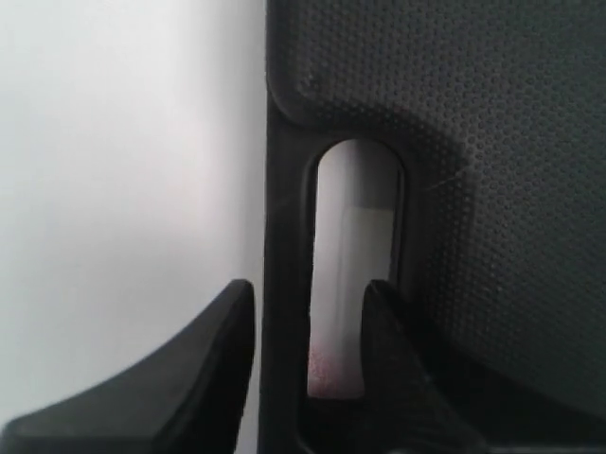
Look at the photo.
Operator: what is distance of the case located at (502, 124) to the camera
Robot: From the lens, the case located at (502, 124) is about 102 mm away.
Operator: I'd like to know the distance between the spot at pixel (227, 323) and the spot at pixel (584, 374).
Robot: The estimated distance from the spot at pixel (584, 374) to the spot at pixel (227, 323) is 86 mm.
Operator: Tell me the distance from the viewpoint to the handle bar located at (286, 246).
Robot: Looking through the camera, the handle bar located at (286, 246) is about 119 mm away.
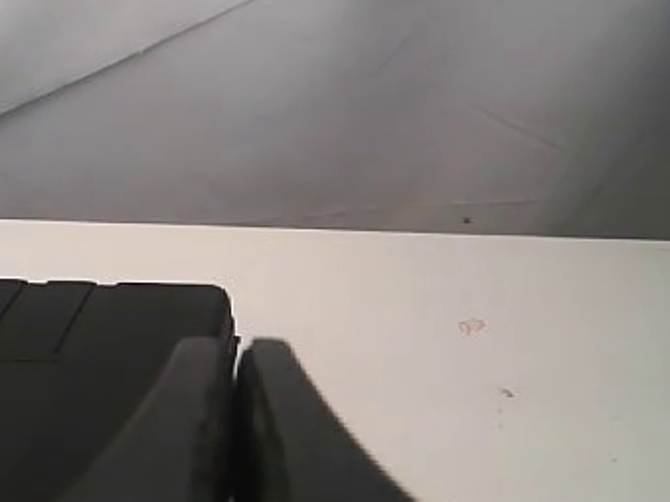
Operator: what is distance of the spot at pixel (380, 410) to the camera
Robot: From the lens, the spot at pixel (380, 410) is about 518 mm away.
Operator: I'd like to know the distance between the spot at pixel (329, 12) and the spot at pixel (514, 153).
Robot: The estimated distance from the spot at pixel (514, 153) to the spot at pixel (329, 12) is 228 mm.
Operator: Tell me the distance from the viewpoint to the spot at pixel (645, 410).
Robot: Looking through the camera, the spot at pixel (645, 410) is about 528 mm away.
